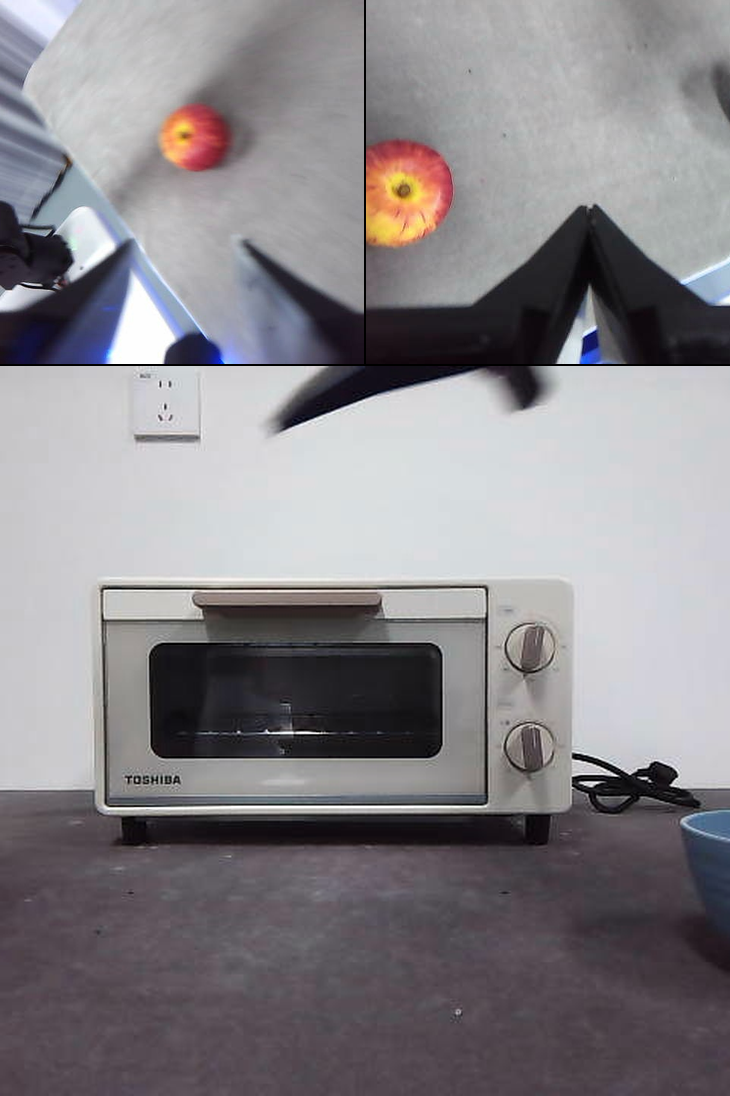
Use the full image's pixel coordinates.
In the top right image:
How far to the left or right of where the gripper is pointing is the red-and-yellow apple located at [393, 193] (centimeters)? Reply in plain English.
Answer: Taken left-right from the claw, the red-and-yellow apple located at [393, 193] is located 12.6 centimeters to the left.
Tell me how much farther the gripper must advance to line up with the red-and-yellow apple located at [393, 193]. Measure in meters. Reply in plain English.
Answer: The approach-axis offset between the TCP and the red-and-yellow apple located at [393, 193] is 0.150 meters.
